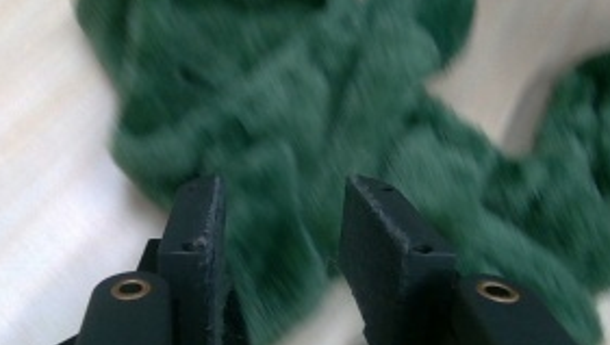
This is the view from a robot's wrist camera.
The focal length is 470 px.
Operator: Camera distance of the spot at pixel <591, 218>, in cm?
Robot: It's about 19.5 centimeters away.
Operator: distance from camera to the garment seen at <272, 87>, in cm?
Robot: Roughly 17.4 centimeters from the viewpoint.
Operator: Where along the depth axis is the spot at pixel <51, 161>, counting from the camera, in cm?
Robot: Looks like 18.0 centimeters.
Operator: Checking: how far is the spot at pixel <64, 233> from my camera right now, in cm?
Robot: Looks like 16.9 centimeters.
Operator: Checking: how far is the spot at pixel <309, 72> from my camera right now, in cm?
Robot: 17.9 centimeters.
Operator: From the spot at pixel <51, 161>, how far is the spot at pixel <530, 202>, in cm?
Robot: 19.1 centimeters
